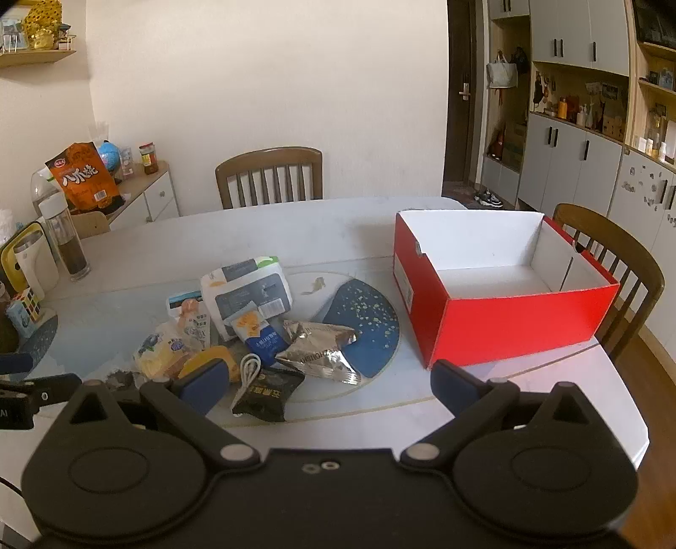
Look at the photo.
depth of the black snack packet at (x=271, y=395)
Measure in mm. Use a full sentence.
The image puts the black snack packet at (x=271, y=395) at a depth of 291mm.

Taking depth into account, what's the distance between the silver foil pack at (x=323, y=349) and the white-grey pouch at (x=247, y=292)? Measure in mm. Use a full sentence.
Measured in 3D, the distance from the silver foil pack at (x=323, y=349) to the white-grey pouch at (x=247, y=292) is 140mm.

Find the depth of the silver foil pack at (x=323, y=349). Measure in mm. Use a full sentence.
The z-distance from the camera to the silver foil pack at (x=323, y=349) is 329mm.

Camera distance of the point at (x=557, y=362)? Measure in mm. Use a full sentence.
The z-distance from the camera to the point at (x=557, y=362) is 331mm.

What's the depth to the white-grey pouch at (x=247, y=292)? Measure in mm. Use a full sentence.
Judging by eye, the white-grey pouch at (x=247, y=292) is 405mm from the camera.

What's the camera depth reading for the point at (x=66, y=319)? Measure in mm. Use a full sentence.
The distance from the camera to the point at (x=66, y=319) is 437mm.

How far is the point at (x=257, y=318) from where the picture was taken? Measure in mm. Use a full sentence.
Relative to the camera, the point at (x=257, y=318) sits at a depth of 383mm.

